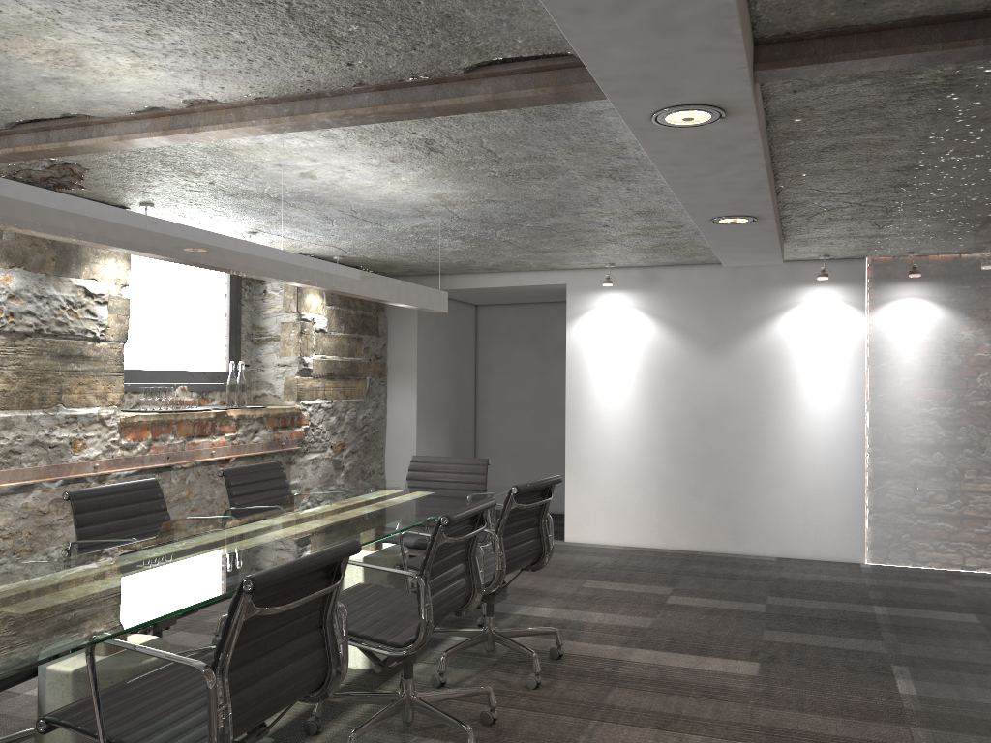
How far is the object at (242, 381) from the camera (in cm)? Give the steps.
Endpoints: (243, 361), (242, 407)
Real size: about 29.6 cm
Size in pixels = sqrt((243 - 242)^2 + (407 - 361)^2) = 46 px
Focal length: about 860 px
Depth = focal length * real size / size in pixels = 860 * 29.6 / 46 = 553.4 cm
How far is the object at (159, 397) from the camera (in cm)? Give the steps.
Endpoints: (138, 404), (173, 404)
Real size: about 20.1 cm
Size in pixels = 173 - 138 = 35 px
Depth = focal length * real size / size in pixels = 860 * 20.1 / 35 = 493.9 cm
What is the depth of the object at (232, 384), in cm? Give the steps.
Endpoints: (231, 360), (231, 407)
Real size: about 29.7 cm
Size in pixels = 407 - 360 = 47 px
Depth = focal length * real size / size in pixels = 860 * 29.7 / 47 = 543.4 cm
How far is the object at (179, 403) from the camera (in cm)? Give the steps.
Endpoints: (161, 401), (197, 401)
Real size: about 21.3 cm
Size in pixels = 197 - 161 = 36 px
Depth = focal length * real size / size in pixels = 860 * 21.3 / 36 = 508.8 cm
